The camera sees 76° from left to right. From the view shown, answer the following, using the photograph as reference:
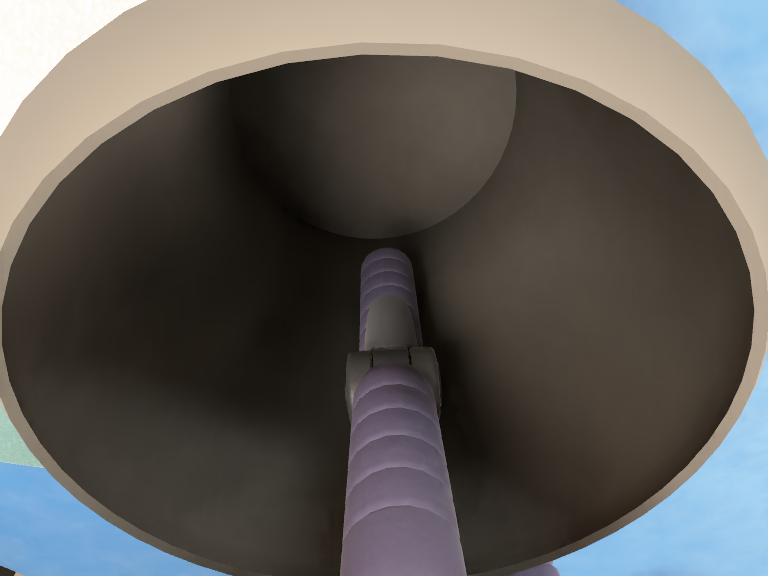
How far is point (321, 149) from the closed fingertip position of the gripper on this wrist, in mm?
54

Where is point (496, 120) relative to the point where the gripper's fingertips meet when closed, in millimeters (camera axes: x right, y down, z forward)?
(31, -56, 9)

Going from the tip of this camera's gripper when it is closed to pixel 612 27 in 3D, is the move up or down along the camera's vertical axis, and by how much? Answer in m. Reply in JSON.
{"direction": "up", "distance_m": 0.026}

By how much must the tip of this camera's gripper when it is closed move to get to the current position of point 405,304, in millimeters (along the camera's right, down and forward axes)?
(3, -5, -21)

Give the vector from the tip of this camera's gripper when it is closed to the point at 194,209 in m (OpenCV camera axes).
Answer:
(-0.043, -0.025, -0.025)

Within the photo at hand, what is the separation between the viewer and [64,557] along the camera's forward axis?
51.4cm

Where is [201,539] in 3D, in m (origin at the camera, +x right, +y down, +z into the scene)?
(-0.026, 0.036, 0.072)

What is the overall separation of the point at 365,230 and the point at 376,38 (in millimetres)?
131

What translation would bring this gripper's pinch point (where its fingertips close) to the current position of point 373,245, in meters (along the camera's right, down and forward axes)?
(-0.005, -0.022, 0.027)

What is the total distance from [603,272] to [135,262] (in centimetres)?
8.0

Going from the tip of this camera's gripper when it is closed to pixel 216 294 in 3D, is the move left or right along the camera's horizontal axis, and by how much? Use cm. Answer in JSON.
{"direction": "left", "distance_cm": 3.7}

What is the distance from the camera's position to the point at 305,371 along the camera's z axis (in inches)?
4.31

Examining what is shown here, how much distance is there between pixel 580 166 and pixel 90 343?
8.9 cm

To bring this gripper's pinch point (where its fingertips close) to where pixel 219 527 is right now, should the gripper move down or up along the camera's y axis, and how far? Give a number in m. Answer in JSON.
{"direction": "down", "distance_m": 0.028}

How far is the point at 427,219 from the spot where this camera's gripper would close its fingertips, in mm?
43

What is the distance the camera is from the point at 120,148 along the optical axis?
6.9 cm

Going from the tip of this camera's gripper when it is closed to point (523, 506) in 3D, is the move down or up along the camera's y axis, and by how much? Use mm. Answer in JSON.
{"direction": "down", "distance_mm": 27}

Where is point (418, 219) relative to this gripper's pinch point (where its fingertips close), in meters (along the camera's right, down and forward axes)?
(0.010, -0.030, 0.027)

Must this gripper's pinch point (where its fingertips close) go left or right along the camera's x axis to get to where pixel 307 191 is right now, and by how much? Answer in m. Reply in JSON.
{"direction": "left", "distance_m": 0.025}

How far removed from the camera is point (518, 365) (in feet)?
0.327
